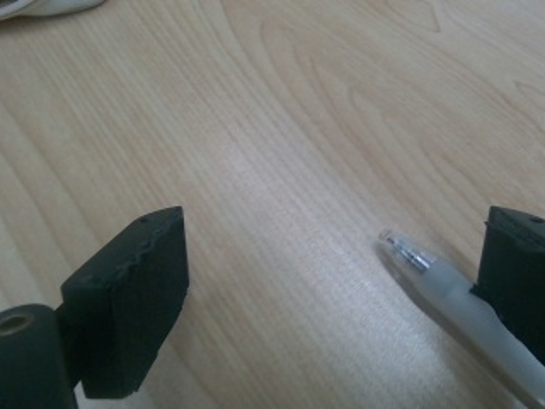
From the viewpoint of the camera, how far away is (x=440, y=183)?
118 mm

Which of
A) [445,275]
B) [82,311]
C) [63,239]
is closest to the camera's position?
[82,311]

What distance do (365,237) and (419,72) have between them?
7.3cm

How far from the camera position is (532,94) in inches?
5.10

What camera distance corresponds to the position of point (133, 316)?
0.067m

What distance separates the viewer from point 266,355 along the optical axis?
10.1cm

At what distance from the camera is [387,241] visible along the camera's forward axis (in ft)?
0.365

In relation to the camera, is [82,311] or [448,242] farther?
[448,242]

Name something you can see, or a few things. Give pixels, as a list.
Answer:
- clear pen [441,288]

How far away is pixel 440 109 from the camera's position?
131 mm

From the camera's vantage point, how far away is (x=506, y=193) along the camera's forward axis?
11.4cm

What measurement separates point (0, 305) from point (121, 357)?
77 mm

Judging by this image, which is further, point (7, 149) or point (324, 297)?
point (7, 149)

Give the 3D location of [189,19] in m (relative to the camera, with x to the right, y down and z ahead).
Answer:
(-0.036, -0.082, 0.167)

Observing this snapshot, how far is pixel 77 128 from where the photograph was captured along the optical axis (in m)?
0.144

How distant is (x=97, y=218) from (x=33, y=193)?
1.08 inches

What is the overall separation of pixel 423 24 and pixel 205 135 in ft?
0.337

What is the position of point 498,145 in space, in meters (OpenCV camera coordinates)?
(0.078, -0.020, 0.122)
